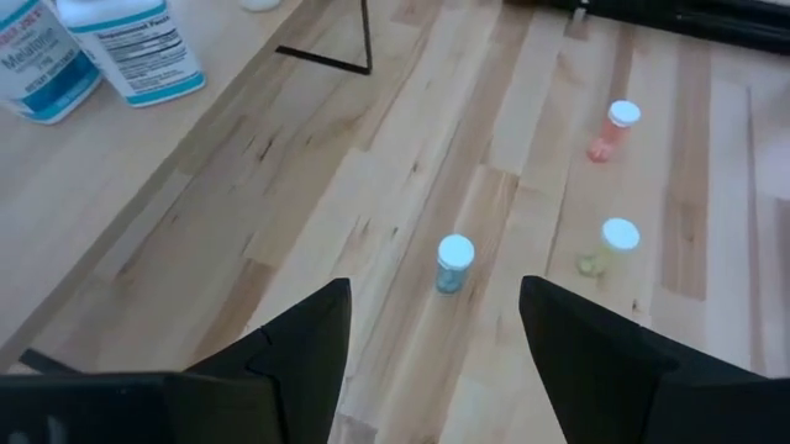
Query: If you subtract the horizontal image position of the white supplement bottle located at (125, 31) from that of the small white-capped bottle located at (457, 248), measured from the left edge, is the result positive?
Result: yes
Query: If you walked around to the far side and faced the camera, would the white supplement bottle located at (125, 31) be on your right or left relative to the small white-capped bottle located at (457, 248)?
Result: right
Query: If you convert top-origin pixel y to y-up coordinates using y' = height - y, which has the smaller y', the small white-capped bottle located at (457, 248) or the white supplement bottle located at (125, 31)?
Result: the small white-capped bottle
